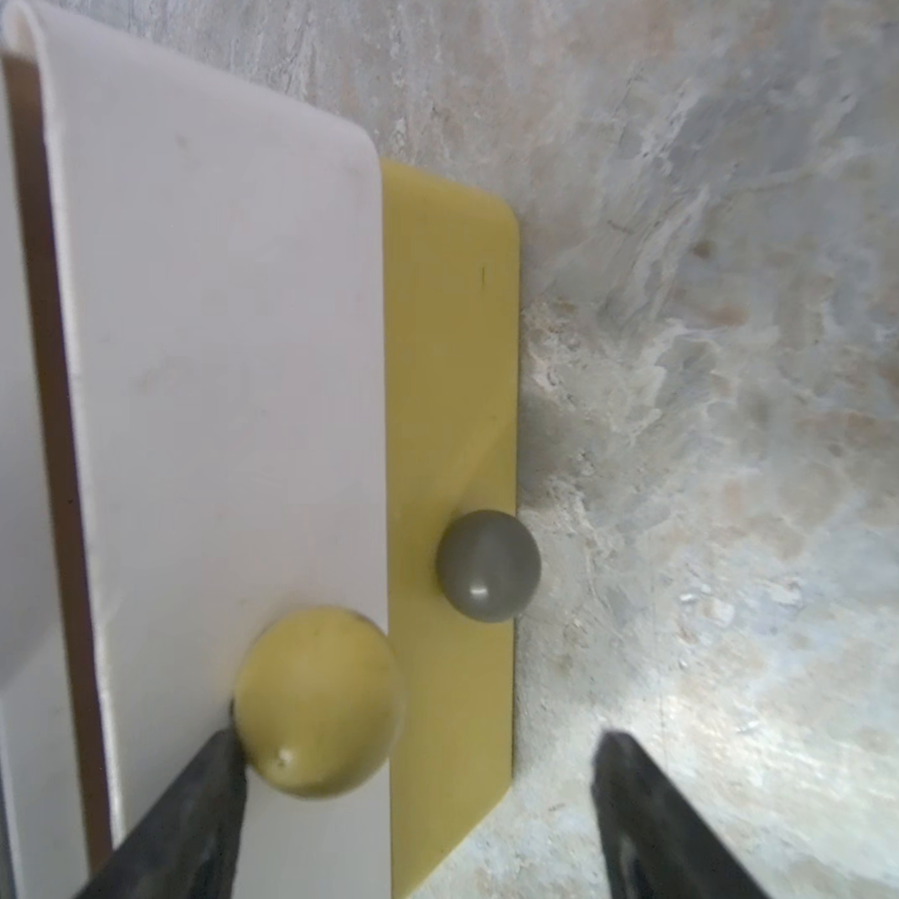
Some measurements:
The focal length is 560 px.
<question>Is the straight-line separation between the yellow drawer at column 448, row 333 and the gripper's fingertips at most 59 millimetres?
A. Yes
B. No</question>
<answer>B</answer>
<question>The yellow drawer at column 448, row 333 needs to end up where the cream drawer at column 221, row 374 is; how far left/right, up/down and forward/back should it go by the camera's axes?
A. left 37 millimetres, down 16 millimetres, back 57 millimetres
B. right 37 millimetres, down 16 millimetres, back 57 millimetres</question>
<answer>A</answer>
